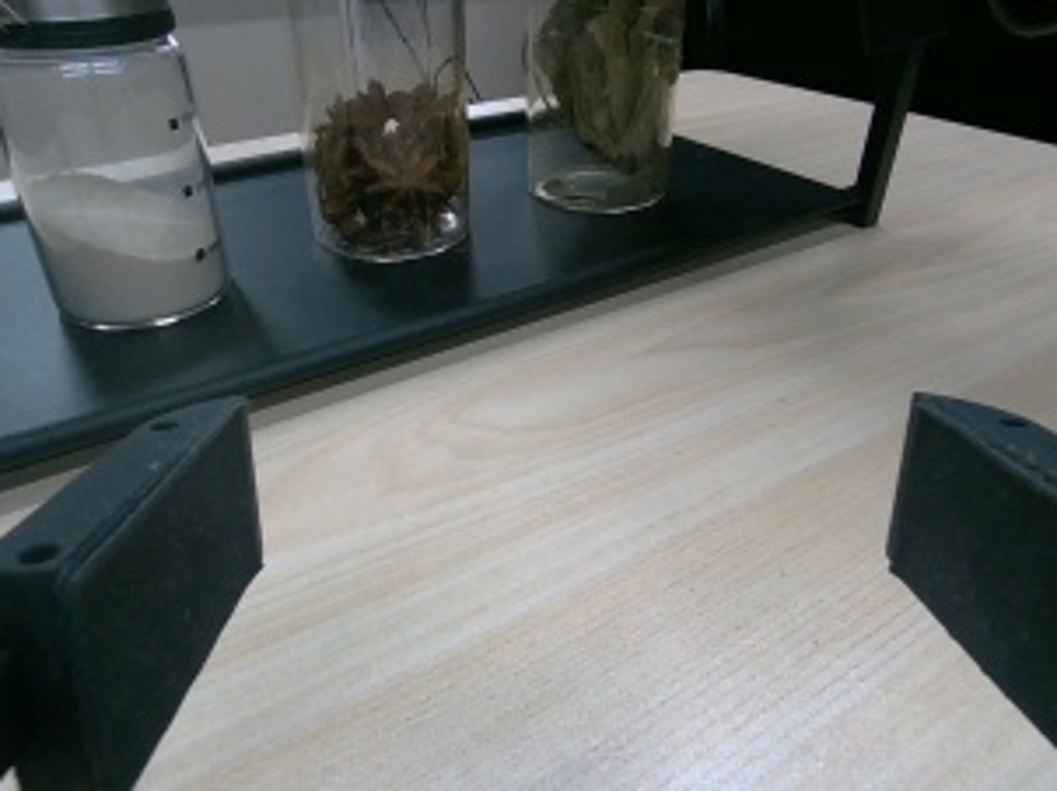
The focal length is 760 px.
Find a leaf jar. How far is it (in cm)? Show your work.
Position in the image: (603, 40)
Endpoints: (525, 80), (672, 85)
Apparent span = √((672 - 525)² + (85 - 80)²) = 147 px
Real span ≈ 6.2 cm
Depth = focal length × real span / apparent span = 760 × 6.2 / 147 = 32.1 cm
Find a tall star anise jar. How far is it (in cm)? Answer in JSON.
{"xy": [372, 1], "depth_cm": 24.6}
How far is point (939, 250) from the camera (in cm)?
32.3
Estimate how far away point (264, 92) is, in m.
1.54
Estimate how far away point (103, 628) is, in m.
0.07
